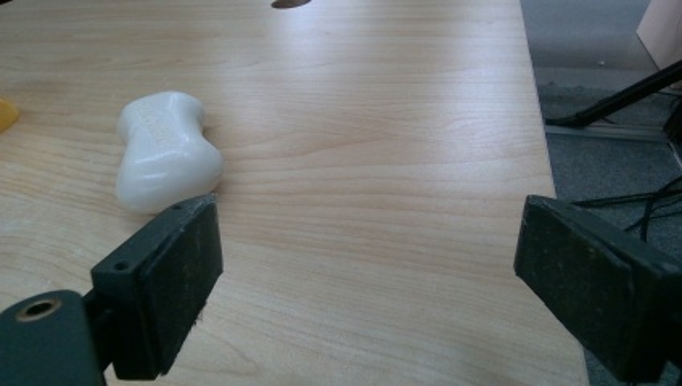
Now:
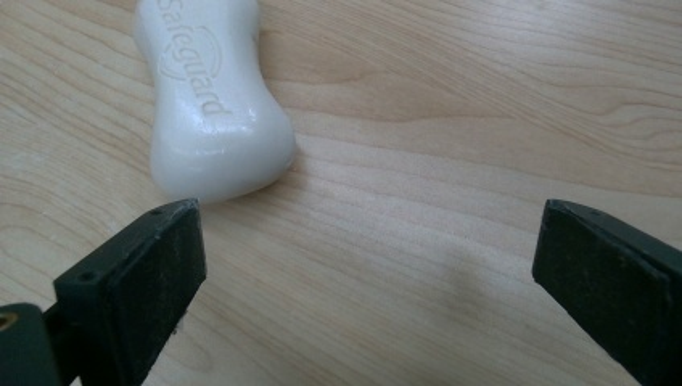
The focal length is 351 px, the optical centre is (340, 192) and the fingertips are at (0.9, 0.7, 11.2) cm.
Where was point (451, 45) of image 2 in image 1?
[336, 113]
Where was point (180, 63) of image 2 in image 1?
[145, 127]
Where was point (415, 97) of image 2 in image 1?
[313, 140]
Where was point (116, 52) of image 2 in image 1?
[104, 154]
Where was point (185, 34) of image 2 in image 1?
[150, 114]
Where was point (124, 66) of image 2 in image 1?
[109, 160]
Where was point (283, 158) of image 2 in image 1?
[214, 169]
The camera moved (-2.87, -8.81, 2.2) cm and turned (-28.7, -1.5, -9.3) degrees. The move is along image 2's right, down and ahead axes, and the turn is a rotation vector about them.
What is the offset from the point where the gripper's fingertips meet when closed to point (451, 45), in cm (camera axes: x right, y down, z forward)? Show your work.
In image 1: (336, 113)
Lens distortion: small
With the camera's turn undone = (336, 113) rotated by (28.7, 1.5, 9.3) degrees = (380, -115)
Shift in y = -115 - 45 = -160 px
Pixels from centre = -115 - 192 = -307 px
Depth = (focal length · move down - pixels from centre · move ahead) / shift = (351 · (-8.81) - (-307) · 2.2) / (-160) = (-3092.31 - (-675.4)) / (-160) = -2416.91 / (-160) = 15.1 cm
Right of the camera = (x - centre x) · depth / focal length = (451 - 340) · 15.1 / 351 = 4.8 cm
Down from the camera = (y - centre y) · depth / focal length = (45 - 192) · 15.1 / 351 = -6.3 cm
From the fingertips = (right, down, depth) - fingertips = (4.8, -6.3, 15.1) - (0.9, 0.7, 11.2) = (3.9, -7.0, 3.9) cm
Between the fingers? no
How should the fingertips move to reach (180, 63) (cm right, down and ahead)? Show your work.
In image 1: (145, 127)
Lens distortion: small
With the camera's turn undone = (145, 127) rotated by (28.7, 1.5, 9.3) degrees = (135, -135)
Shift in y = -135 - 63 = -198 px
Pixels from centre = -135 - 192 = -327 px
Depth = (focal length · move down - pixels from centre · move ahead) / shift = (351 · (-8.81) - (-327) · 2.2) / (-198) = (-3092.31 - (-719.4)) / (-198) = -2372.91 / (-198) = 12.0 cm
Right of the camera = (x - centre x) · depth / focal length = (180 - 340) · 12.0 / 351 = -5.5 cm
Down from the camera = (y - centre y) · depth / focal length = (63 - 192) · 12.0 / 351 = -4.4 cm
From the fingertips = (right, down, depth) - fingertips = (-5.5, -4.4, 12.0) - (0.9, 0.7, 11.2) = (-6.4, -5.1, 0.8) cm
Between the fingers? no
